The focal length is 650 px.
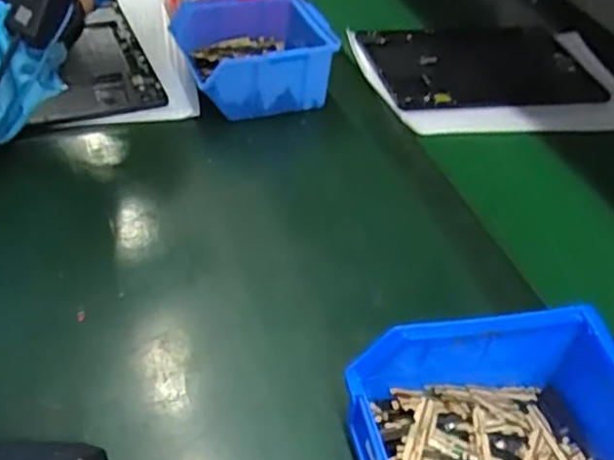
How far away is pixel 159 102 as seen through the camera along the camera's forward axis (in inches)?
24.35

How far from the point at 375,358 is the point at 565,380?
122mm

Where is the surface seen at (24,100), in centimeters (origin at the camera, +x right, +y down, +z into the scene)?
(-22.7, -10.2, 51.9)

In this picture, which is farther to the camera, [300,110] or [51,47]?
[300,110]

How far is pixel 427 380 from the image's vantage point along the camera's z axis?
0.381 metres

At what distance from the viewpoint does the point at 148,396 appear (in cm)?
38.4

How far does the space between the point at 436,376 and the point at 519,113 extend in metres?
0.387

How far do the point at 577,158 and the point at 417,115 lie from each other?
0.567ft

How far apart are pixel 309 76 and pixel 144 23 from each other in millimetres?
288

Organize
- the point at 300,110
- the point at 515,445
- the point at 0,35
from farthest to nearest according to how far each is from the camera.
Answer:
the point at 300,110, the point at 0,35, the point at 515,445

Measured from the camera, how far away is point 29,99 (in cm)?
52.3

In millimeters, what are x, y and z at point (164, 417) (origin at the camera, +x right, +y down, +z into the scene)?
(-87, 114, 375)

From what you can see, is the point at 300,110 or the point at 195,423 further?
the point at 300,110

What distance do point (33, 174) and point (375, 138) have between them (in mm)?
314

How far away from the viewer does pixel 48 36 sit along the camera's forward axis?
19.47 inches

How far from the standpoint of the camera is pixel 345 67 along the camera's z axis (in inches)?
28.91

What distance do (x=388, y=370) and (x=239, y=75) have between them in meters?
0.311

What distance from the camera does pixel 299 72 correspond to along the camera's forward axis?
60.4 cm

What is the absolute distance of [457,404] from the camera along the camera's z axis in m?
0.381

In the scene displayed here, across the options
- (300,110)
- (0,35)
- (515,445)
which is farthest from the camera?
(300,110)

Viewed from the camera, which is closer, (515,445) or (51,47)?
(515,445)

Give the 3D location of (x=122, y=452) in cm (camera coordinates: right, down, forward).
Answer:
(-10.8, 13.0, 35.6)

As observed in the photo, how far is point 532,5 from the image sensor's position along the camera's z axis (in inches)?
36.28
